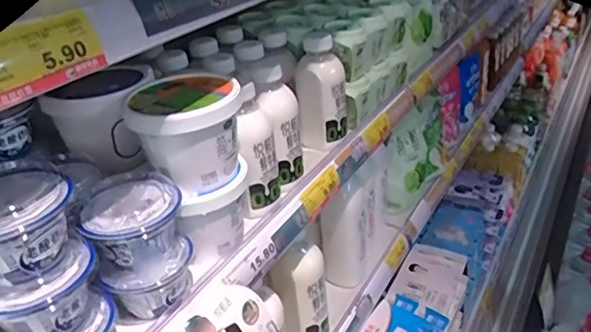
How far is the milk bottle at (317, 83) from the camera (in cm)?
73.5
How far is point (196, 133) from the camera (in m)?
0.492
